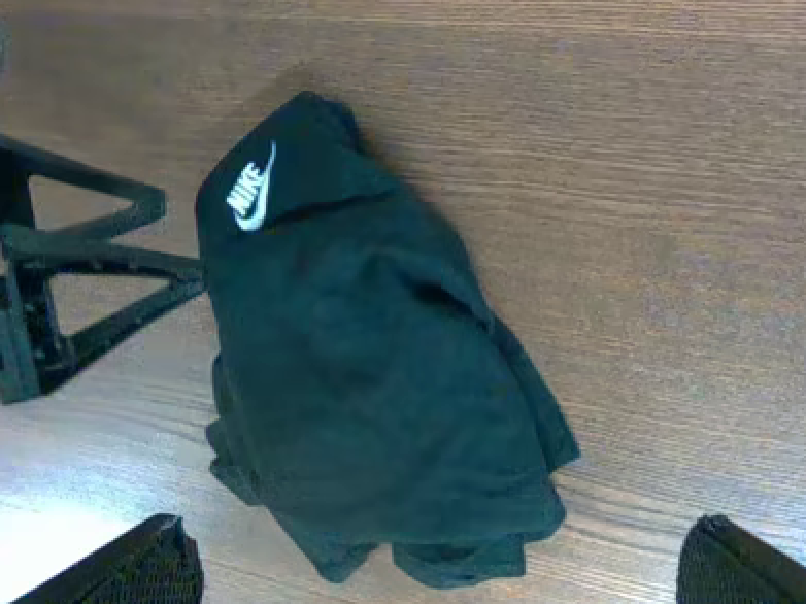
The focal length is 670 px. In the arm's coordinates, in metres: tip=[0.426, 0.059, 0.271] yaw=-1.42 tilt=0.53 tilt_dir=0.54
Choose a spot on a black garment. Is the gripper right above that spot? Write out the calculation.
Black garment: pixel (392, 435)
Where the gripper would land: (548, 401)
Error right in the image ≈ -0.072 m
Error up in the image ≈ -0.015 m
Image right, in the arm's axes = (cos(yaw), sin(yaw)) = (cos(-1.42), sin(-1.42)) = (0.150, -0.989)
Image up, in the arm's axes = (-sin(yaw), cos(yaw)) = (0.989, 0.150)
Move = error right · image right + error up · image up = -0.072 · (0.150, -0.989) + (-0.015) · (0.989, 0.150) = (-0.026, 0.069) m
New position = tip + move = (0.426, 0.059) + (-0.026, 0.069) = (0.400, 0.128) m
Distance to move = √((-0.026)² + 0.069²) = 0.074 m
Lined up (within 0.02 m)? 0.074 ≥ 0.02, so no
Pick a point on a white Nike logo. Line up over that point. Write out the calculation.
White Nike logo: pixel (246, 198)
Where the gripper would land: (548, 401)
Error right in the image ≈ -0.157 m
Error up in the image ≈ 0.107 m
Image right, in the arm's axes = (cos(yaw), sin(yaw)) = (cos(-1.42), sin(-1.42)) = (0.150, -0.989)
Image up, in the arm's axes = (-sin(yaw), cos(yaw)) = (0.989, 0.150)
Move = error right · image right + error up · image up = -0.157 · (0.150, -0.989) + 0.107 · (0.989, 0.150) = (0.082, 0.171) m
New position = tip + move = (0.426, 0.059) + (0.082, 0.171) = (0.508, 0.230) m
Distance to move = √(0.082² + 0.171²) = 0.190 m
Lined up already (within 0.02 m)? 0.190 ≥ 0.02, so no
